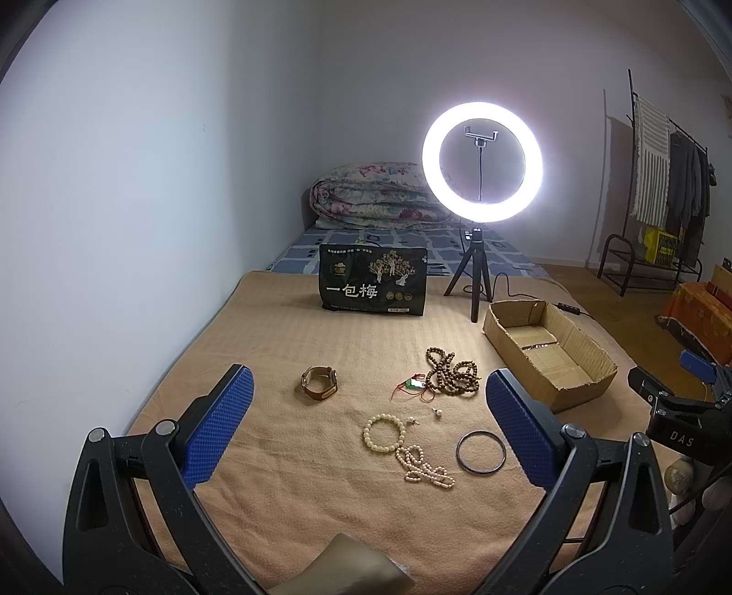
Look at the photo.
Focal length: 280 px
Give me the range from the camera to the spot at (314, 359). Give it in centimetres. 48.3 centimetres
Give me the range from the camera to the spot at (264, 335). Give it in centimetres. 53.7 centimetres
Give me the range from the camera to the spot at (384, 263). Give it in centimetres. 60.0 centimetres
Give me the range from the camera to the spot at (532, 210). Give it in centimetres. 173.1 centimetres
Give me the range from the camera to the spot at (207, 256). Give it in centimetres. 57.7 centimetres
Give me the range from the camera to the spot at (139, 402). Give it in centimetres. 33.3 centimetres
